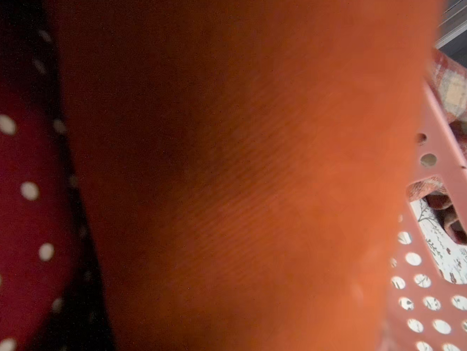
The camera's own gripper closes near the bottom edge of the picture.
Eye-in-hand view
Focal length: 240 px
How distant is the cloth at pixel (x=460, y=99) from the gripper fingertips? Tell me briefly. Something like 0.394 metres.
